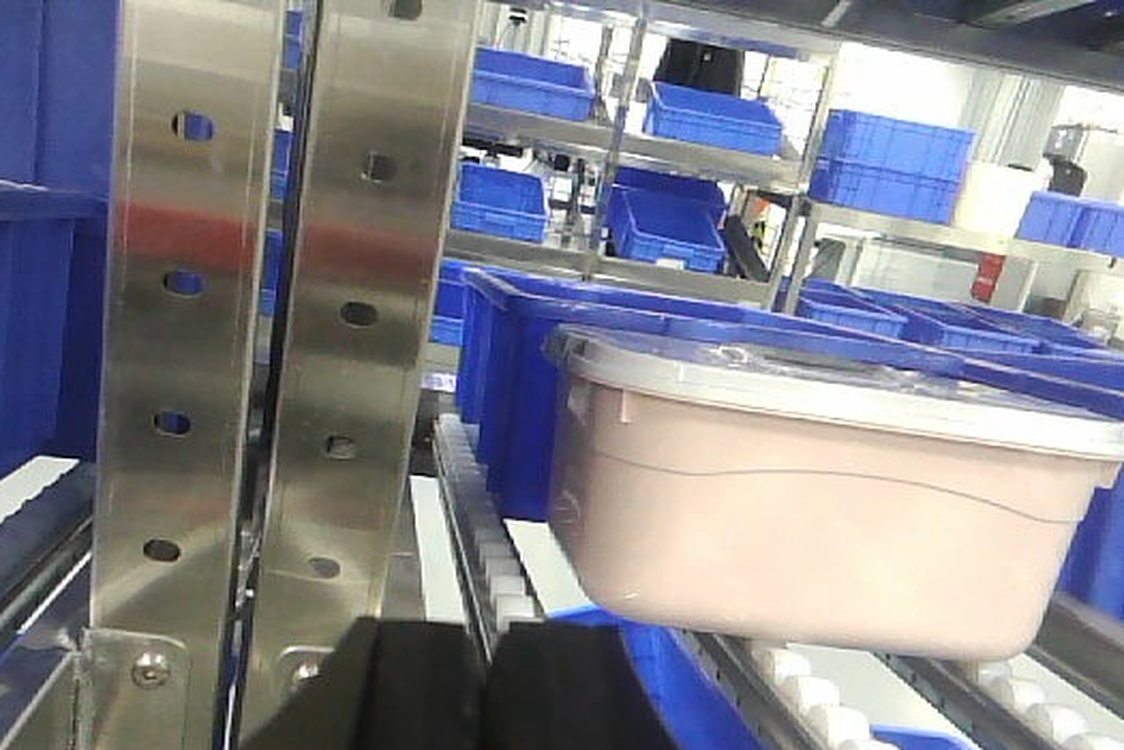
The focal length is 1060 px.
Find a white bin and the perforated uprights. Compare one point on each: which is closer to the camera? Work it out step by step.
White bin: at (827, 493), depth ≈ 56.6 cm
Perforated uprights: at (219, 326), depth ≈ 34.7 cm
Compare the depths: 34.7 < 56.6
Closer to the camera: perforated uprights
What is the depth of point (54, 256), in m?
0.632
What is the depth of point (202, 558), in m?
0.386
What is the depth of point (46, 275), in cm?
62.5
